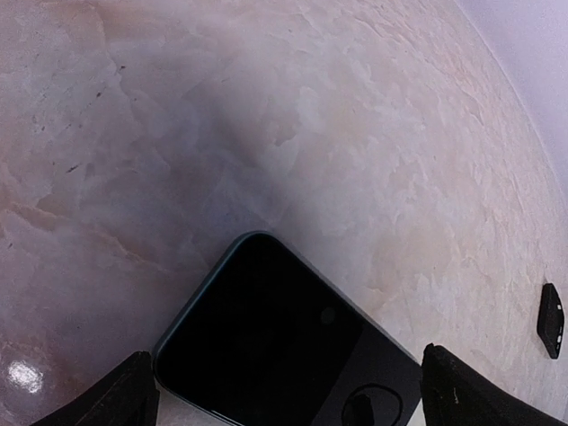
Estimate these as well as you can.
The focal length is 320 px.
Q: What distance separates the point at (411, 337) from the camera?
a. 25.9 cm
b. 10.9 cm
c. 7.1 cm
d. 16.8 cm
A: d
Q: Q: distance between the point at (311, 74) and the point at (411, 337)?
a. 33.3 cm
b. 68.9 cm
c. 16.1 cm
d. 142.6 cm
A: c
Q: What distance separates the point at (311, 74) from the camera?
a. 16.1 cm
b. 33.6 cm
A: a
